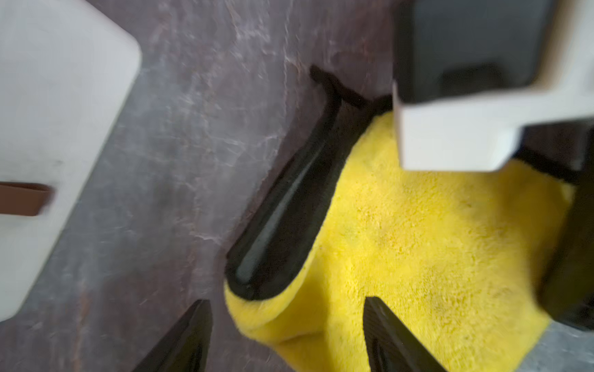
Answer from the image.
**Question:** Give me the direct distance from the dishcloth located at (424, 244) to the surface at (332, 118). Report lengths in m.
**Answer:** Just about 0.090 metres.

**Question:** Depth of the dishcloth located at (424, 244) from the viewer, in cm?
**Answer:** I'd estimate 13.2 centimetres.

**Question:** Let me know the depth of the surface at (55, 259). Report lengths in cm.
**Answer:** Approximately 19.8 centimetres.

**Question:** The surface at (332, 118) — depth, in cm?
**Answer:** Estimated at 15.5 centimetres.

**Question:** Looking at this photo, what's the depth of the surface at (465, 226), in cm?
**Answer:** The depth is 12.9 centimetres.

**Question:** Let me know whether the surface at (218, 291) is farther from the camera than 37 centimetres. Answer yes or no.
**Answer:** no

